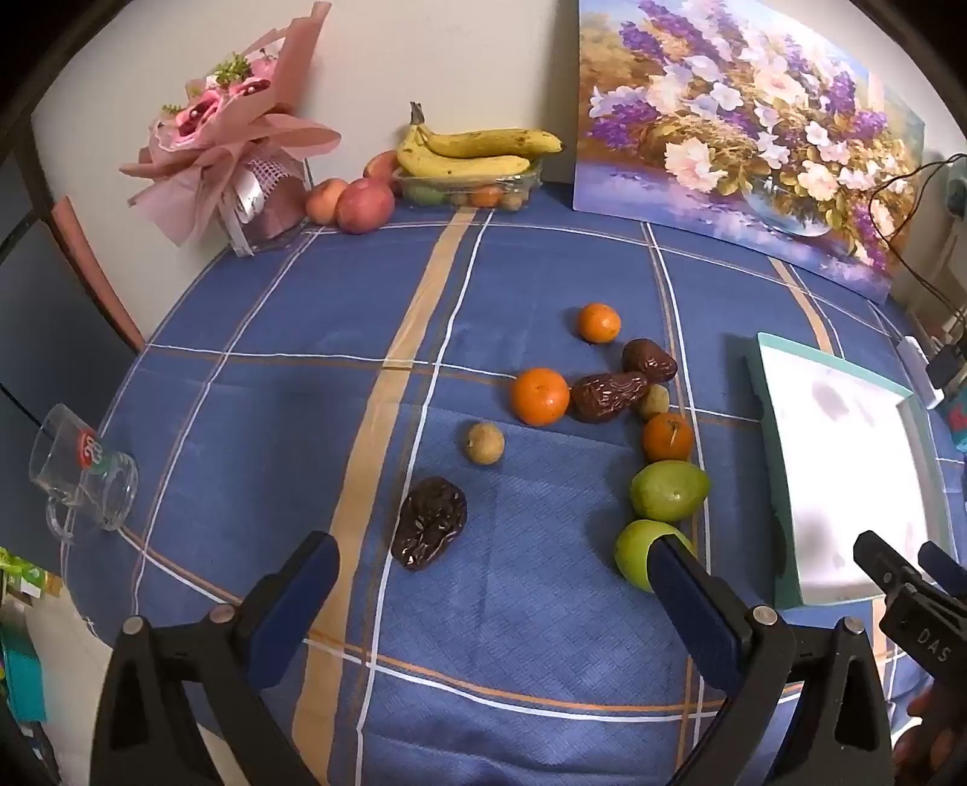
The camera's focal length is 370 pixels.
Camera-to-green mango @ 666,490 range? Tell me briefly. I'd say 194 millimeters.
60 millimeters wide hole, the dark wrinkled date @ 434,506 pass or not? yes
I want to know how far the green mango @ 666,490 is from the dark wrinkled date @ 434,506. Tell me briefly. Estimated: 132 millimeters.
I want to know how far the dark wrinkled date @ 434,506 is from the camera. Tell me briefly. Roughly 198 millimeters.
